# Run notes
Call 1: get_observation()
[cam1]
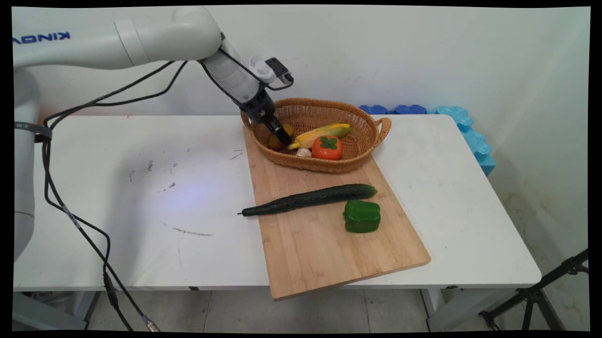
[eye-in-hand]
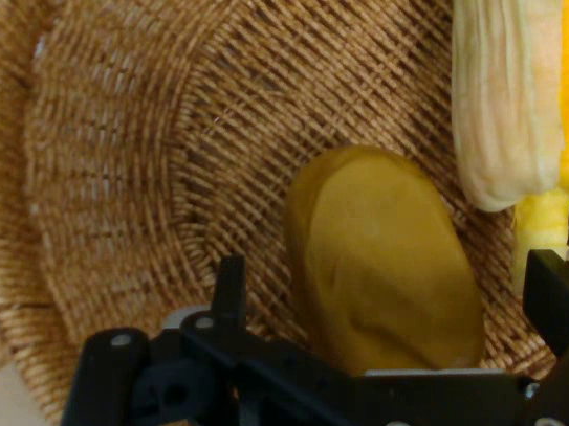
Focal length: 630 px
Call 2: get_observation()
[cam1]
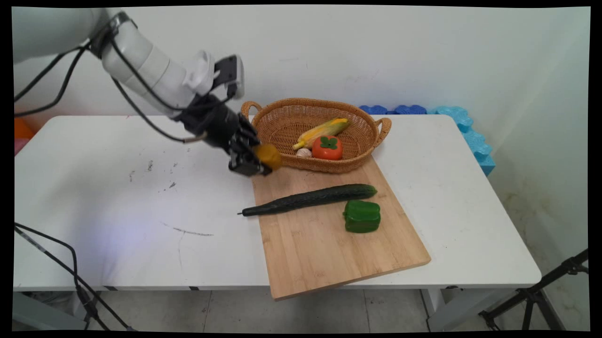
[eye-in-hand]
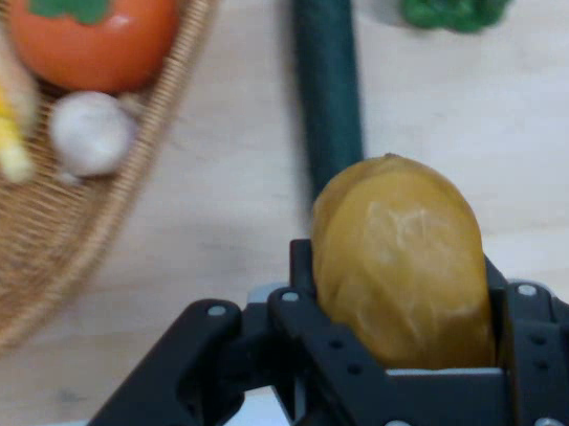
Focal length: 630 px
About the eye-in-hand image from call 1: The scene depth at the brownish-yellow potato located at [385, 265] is 7.8 inches.
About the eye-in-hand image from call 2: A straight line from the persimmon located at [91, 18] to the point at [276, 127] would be 4.7 inches long.
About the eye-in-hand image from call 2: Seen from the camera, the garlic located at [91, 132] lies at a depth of 13.1 inches.
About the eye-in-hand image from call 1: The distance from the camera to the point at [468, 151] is 8.3 inches.
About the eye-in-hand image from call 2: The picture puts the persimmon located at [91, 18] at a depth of 12.9 inches.
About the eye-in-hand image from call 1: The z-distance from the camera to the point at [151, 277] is 9.3 inches.
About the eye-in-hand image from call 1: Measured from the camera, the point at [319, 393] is 4.2 inches away.
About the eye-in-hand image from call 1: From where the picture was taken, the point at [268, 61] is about 9.6 inches away.
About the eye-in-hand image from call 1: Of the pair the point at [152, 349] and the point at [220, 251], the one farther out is the point at [220, 251].
